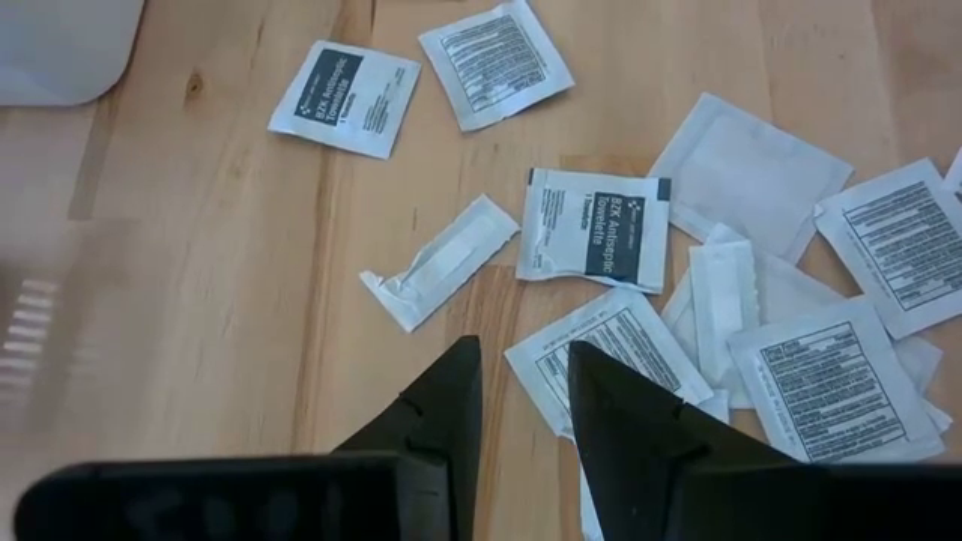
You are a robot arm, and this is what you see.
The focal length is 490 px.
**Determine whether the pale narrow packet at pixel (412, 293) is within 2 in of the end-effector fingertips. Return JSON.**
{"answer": false}

